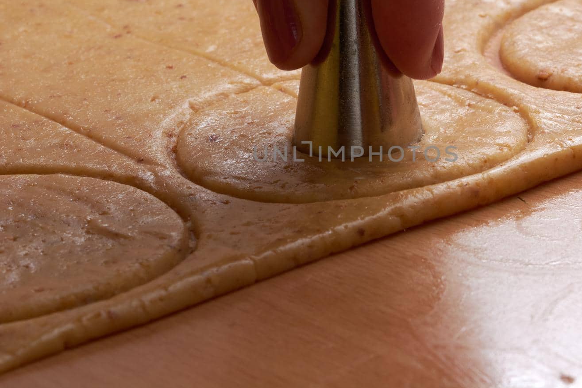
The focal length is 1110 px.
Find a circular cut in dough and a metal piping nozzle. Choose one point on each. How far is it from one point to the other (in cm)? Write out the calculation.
Circular cut in dough: pixel (336, 178), depth: about 17.1 cm
Metal piping nozzle: pixel (354, 75), depth: about 17.2 cm
Gap in the image plane: about 1.6 cm
Depth gap = 17.2 - 17.1 = 0.1 cm
Straight-line distance = sqrt(gap in the image plane^2 + depth gap^2) = sqrt(1.6^2 + 0.1^2) = 1.6 cm
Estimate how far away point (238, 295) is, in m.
0.154
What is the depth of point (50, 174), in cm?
17.8
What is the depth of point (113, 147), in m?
0.185
